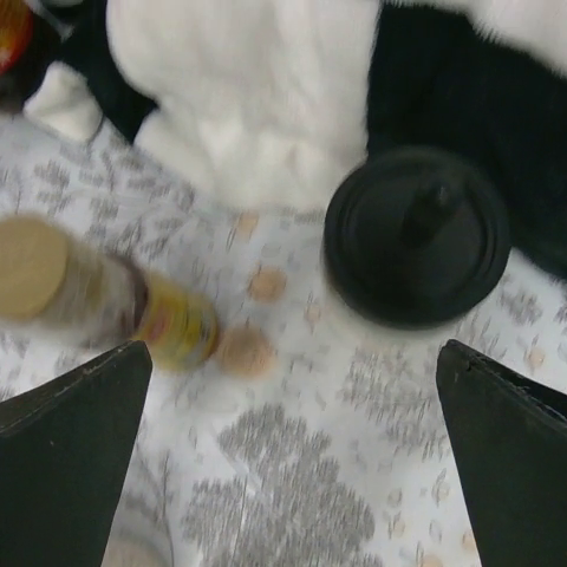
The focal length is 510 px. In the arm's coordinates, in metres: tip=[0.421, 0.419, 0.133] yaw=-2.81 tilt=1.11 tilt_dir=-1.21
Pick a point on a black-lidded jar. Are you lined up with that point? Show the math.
Black-lidded jar: pixel (415, 229)
Going straight down, the gripper lands at: (309, 378)
Error right in the picture ≈ 0.039 m
Error up in the picture ≈ 0.035 m
Picture right, in the arm's axes = (cos(yaw), sin(yaw)) = (cos(-2.81), sin(-2.81)) = (-0.946, -0.326)
Picture up, in the arm's axes = (-sin(yaw), cos(yaw)) = (0.326, -0.946)
Move = error right × picture right + error up × picture up = 0.039 × (-0.946, -0.326) + 0.035 × (0.326, -0.946) = (-0.025, -0.046) m
Goal = tip + move = (0.421, 0.419) + (-0.025, -0.046) = (0.396, 0.373) m
Distance to move = √((-0.025)² + (-0.046)²) = 0.052 m
Lined up (within 0.02 m)? 0.052 ≥ 0.02, so no
